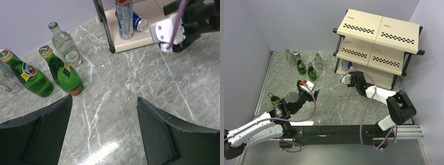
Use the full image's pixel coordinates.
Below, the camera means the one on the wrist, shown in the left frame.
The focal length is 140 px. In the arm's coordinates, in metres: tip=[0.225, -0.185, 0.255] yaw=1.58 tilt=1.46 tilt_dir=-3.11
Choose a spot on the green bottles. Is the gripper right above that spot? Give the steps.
Green bottles: pixel (65, 73)
Where the gripper would land: (121, 140)
Offset right in the image ≈ -0.136 m
Offset up in the image ≈ 0.147 m
Image right, in the arm's axes = (cos(yaw), sin(yaw)) = (cos(1.58), sin(1.58)) = (-0.009, 1.000)
Image up, in the arm's axes = (-sin(yaw), cos(yaw)) = (-1.000, -0.009)
Move = offset right × image right + offset up × image up = -0.136 × (-0.009, 1.000) + 0.147 × (-1.000, -0.009) = (-0.146, -0.137) m
Target = tip + move = (0.225, -0.185) + (-0.146, -0.137) = (0.079, -0.322) m
Length of the move = √((-0.146)² + (-0.137)²) = 0.200 m
Lined up (within 0.02 m)? 0.200 ≥ 0.02, so no
